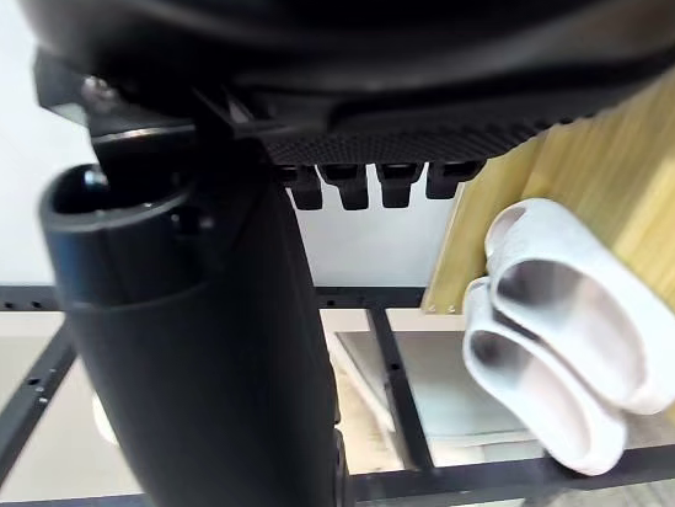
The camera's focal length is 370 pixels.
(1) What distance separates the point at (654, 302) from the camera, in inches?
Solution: Around 9.6 inches.
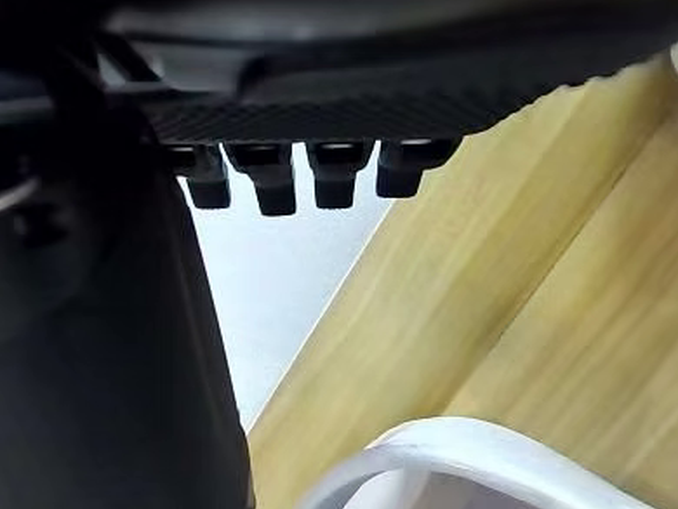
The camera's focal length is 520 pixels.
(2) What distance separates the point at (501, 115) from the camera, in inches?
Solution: Around 2.8 inches.
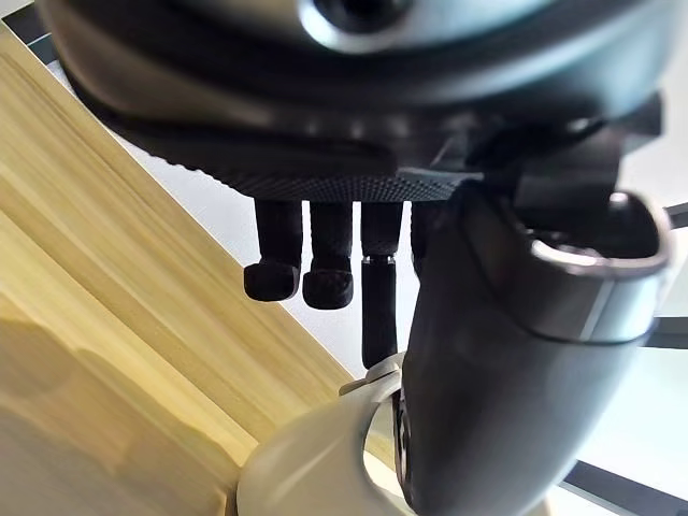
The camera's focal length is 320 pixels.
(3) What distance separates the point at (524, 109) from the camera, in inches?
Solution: Around 1.8 inches.
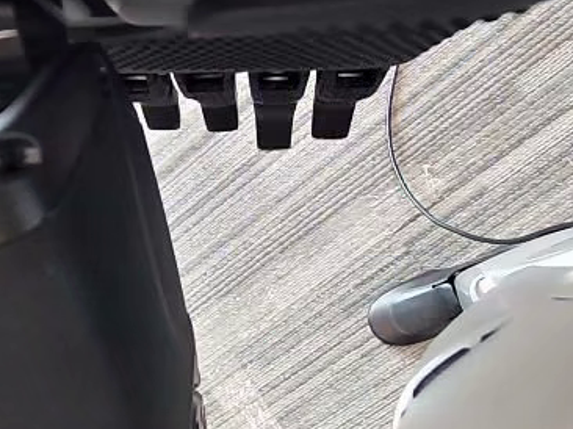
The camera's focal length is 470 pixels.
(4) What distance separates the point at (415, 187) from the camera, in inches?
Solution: Around 23.0 inches.
